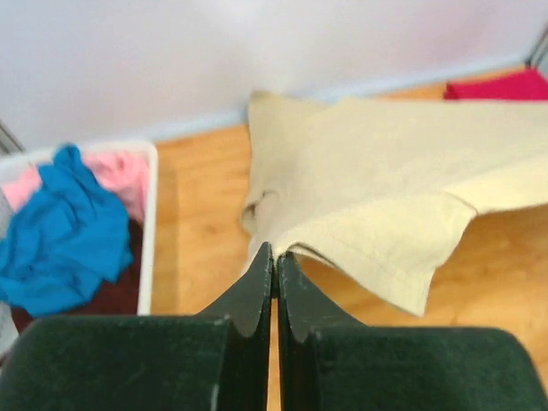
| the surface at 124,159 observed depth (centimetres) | 55.2 |
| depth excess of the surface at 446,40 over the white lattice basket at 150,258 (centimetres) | 30.3 |
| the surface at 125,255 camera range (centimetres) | 51.6 |
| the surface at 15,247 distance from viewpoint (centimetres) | 48.5 |
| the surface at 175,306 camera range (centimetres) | 52.5 |
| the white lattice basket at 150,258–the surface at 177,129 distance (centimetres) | 36.1 |
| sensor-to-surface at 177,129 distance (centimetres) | 73.6 |
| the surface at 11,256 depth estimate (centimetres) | 47.6 |
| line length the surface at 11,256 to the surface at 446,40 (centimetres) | 90.0 |
